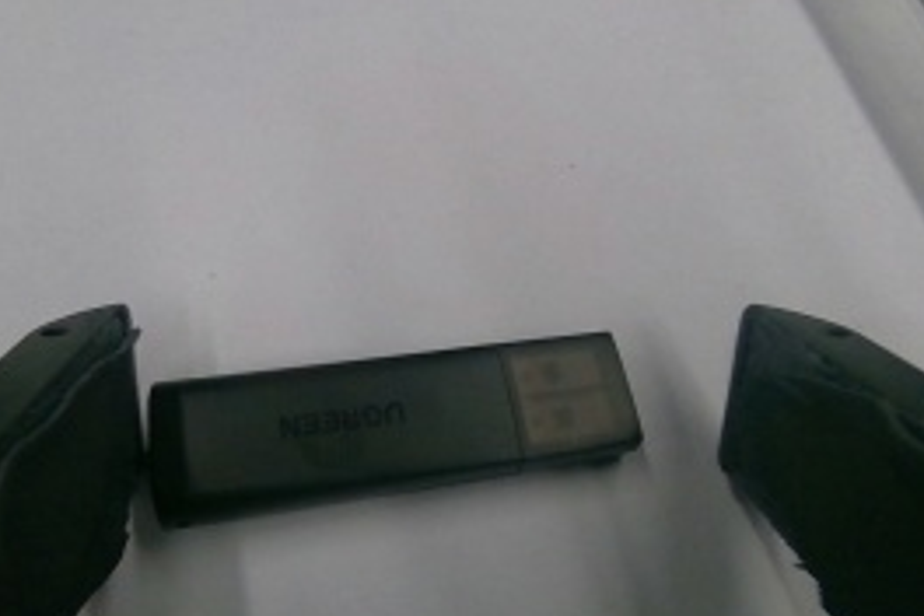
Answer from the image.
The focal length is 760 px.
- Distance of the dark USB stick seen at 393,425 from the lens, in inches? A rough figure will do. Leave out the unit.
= 4
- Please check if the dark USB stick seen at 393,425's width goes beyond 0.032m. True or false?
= false
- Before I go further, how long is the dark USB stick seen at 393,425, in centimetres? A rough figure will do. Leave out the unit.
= 6
